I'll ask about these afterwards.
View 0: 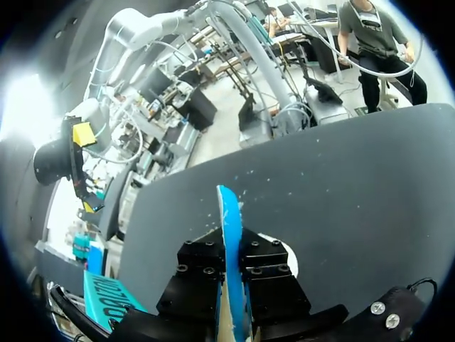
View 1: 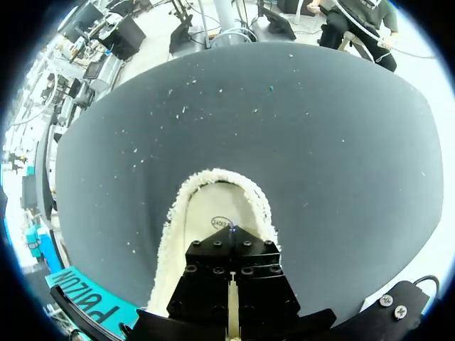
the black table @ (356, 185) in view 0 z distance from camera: 0.14m
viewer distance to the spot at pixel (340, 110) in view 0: 0.66m
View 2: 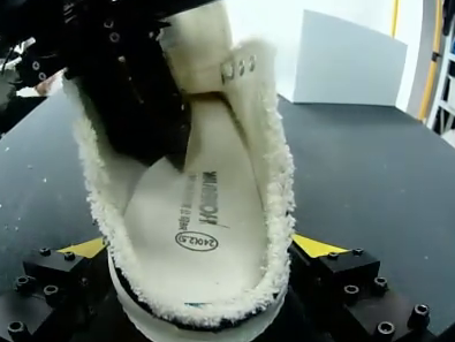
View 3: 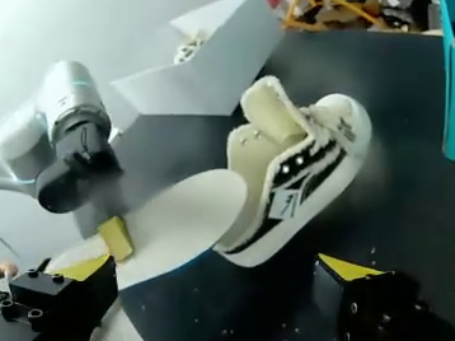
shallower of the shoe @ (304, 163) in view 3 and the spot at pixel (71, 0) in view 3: The shoe @ (304, 163) in view 3
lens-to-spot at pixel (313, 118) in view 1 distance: 0.13m
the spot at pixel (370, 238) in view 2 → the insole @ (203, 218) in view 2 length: 0.11m
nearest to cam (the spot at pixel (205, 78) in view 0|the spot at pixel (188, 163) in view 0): The spot at pixel (188, 163) in view 0
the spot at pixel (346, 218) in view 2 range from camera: 0.15m
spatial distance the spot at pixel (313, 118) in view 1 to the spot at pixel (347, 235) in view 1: 0.13m
